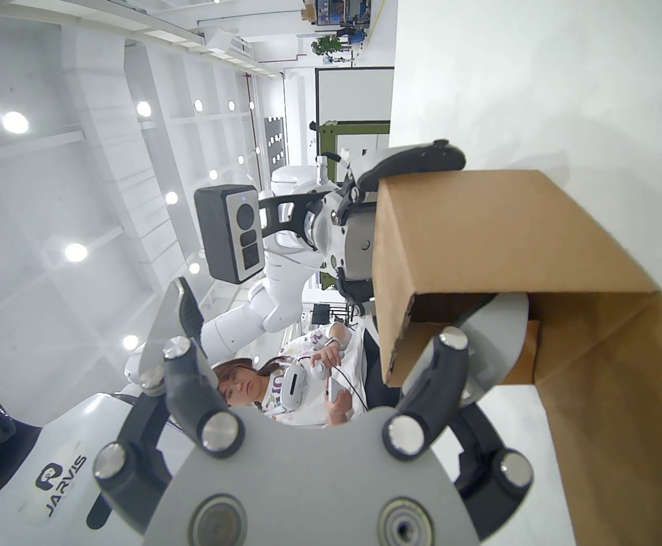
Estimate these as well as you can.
> hey which is further back, pixel (x=180, y=223) or pixel (x=445, y=84)
pixel (x=180, y=223)
> Which of pixel (x=192, y=15) and pixel (x=221, y=79) is at the front, depth-wise?
pixel (x=192, y=15)
> Find the depth of pixel (x=523, y=293).
roughly 0.08 m
> Tell me the distance from the camera to pixel (x=167, y=103).
roughly 4.29 m
> More than 1.8 m between the camera and pixel (x=94, y=177)? Answer yes or no.
yes
